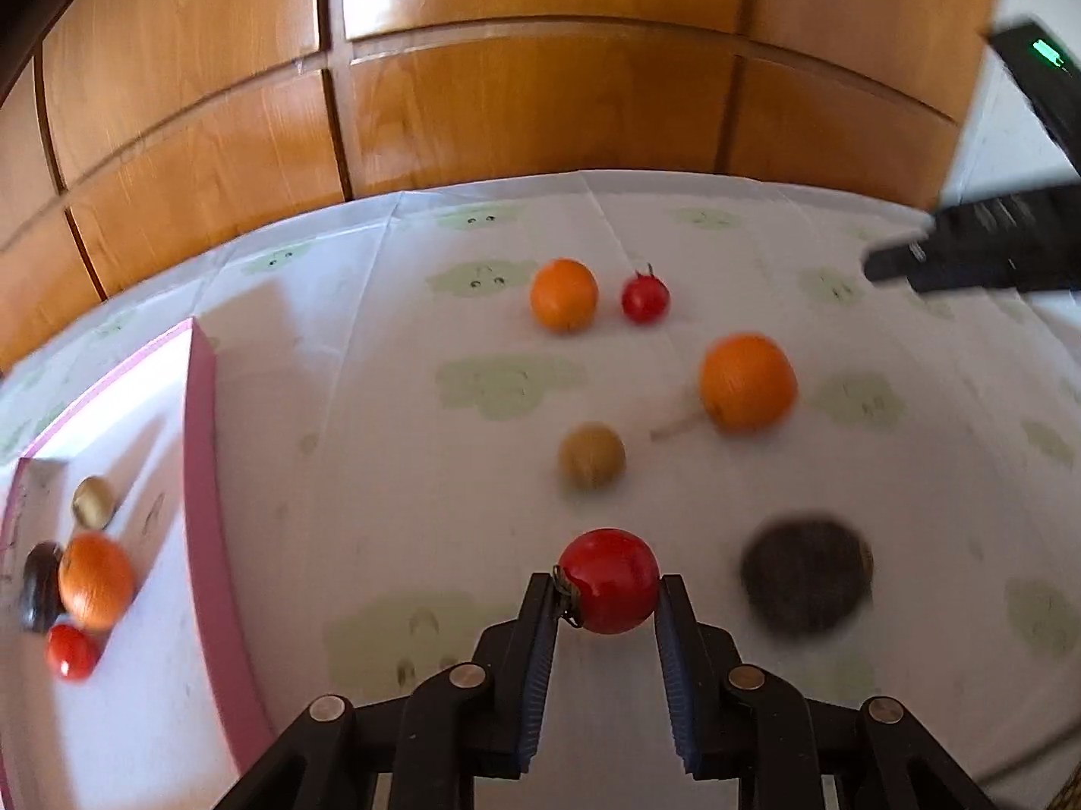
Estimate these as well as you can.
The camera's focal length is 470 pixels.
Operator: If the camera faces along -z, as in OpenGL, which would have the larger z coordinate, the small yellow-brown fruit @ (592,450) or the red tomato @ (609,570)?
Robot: the red tomato
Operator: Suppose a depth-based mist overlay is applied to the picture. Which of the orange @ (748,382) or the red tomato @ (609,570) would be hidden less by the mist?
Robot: the red tomato
